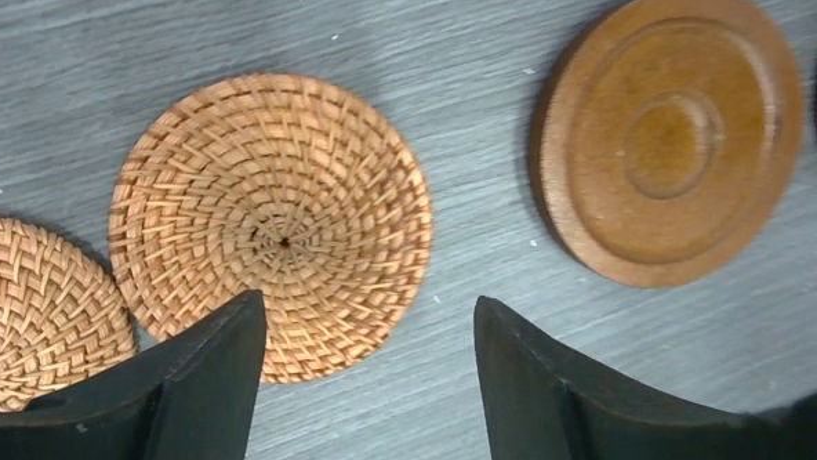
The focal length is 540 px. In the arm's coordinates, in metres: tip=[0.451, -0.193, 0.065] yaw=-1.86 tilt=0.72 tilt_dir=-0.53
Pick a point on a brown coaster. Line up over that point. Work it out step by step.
Brown coaster: at (668, 129)
Where the gripper would land: (344, 268)
Gap right in the picture ≈ 0.122 m
Gap up in the picture ≈ 0.049 m
Picture right, in the arm's axes = (cos(yaw), sin(yaw)) = (cos(-1.86), sin(-1.86)) = (-0.285, -0.958)
Picture up, in the arm's axes = (-sin(yaw), cos(yaw)) = (0.958, -0.285)
Move = gap right · picture right + gap up · picture up = 0.122 · (-0.285, -0.958) + 0.049 · (0.958, -0.285) = (0.012, -0.131) m
Target = tip + move = (0.451, -0.193) + (0.012, -0.131) = (0.463, -0.324) m
Length of the move = √(0.012² + (-0.131)²) = 0.132 m
Lined up before moving (within 0.02 m)? 0.132 ≥ 0.02, so no
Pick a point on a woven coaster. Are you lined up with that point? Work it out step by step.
Woven coaster: at (272, 184)
Where the gripper would land: (344, 268)
Gap right in the picture ≈ -0.024 m
Gap up in the picture ≈ 0.029 m
Picture right, in the arm's axes = (cos(yaw), sin(yaw)) = (cos(-1.86), sin(-1.86)) = (-0.285, -0.958)
Picture up, in the arm's axes = (-sin(yaw), cos(yaw)) = (0.958, -0.285)
Move = gap right · picture right + gap up · picture up = -0.024 · (-0.285, -0.958) + 0.029 · (0.958, -0.285) = (0.035, 0.015) m
Target = tip + move = (0.451, -0.193) + (0.035, 0.015) = (0.486, -0.178) m
Length of the move = √(0.035² + 0.015²) = 0.038 m
Lined up (within 0.02 m)? 0.038 ≥ 0.02, so no
